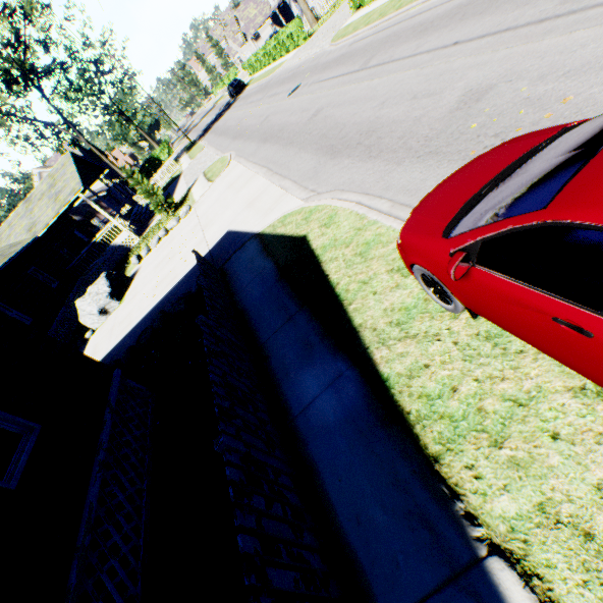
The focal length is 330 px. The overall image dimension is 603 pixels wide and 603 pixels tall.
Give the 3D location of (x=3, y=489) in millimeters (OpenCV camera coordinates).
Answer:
(-3577, 2253, 3776)

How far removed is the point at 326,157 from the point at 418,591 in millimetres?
9551

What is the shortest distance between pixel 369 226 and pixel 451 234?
9.90 ft

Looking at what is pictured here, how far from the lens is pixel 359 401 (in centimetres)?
386

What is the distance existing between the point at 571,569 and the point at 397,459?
1359 millimetres

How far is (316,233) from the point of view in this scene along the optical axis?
700 centimetres

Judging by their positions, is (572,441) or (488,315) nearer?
(572,441)

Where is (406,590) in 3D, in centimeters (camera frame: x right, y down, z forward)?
(83, 229, 255)

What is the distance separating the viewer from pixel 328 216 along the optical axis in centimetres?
713

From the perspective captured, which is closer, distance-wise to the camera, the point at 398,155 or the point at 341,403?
the point at 341,403

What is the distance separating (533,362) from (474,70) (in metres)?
7.06

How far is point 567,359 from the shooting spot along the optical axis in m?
2.36

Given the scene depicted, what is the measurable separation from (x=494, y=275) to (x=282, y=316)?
3879 millimetres

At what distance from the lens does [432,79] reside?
26.9ft

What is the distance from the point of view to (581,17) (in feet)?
19.4

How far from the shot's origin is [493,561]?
236 cm

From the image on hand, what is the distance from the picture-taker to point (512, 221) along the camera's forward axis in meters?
2.28

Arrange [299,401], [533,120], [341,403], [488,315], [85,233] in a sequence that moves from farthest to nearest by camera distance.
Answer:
[85,233] → [533,120] → [299,401] → [341,403] → [488,315]

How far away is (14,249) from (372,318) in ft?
75.9

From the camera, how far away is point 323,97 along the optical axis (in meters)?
14.1

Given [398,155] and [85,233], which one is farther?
[85,233]

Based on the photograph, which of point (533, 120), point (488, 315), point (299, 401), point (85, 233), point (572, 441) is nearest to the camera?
point (572, 441)

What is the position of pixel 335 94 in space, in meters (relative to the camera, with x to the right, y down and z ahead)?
(1.33, -8.20, 13.13)
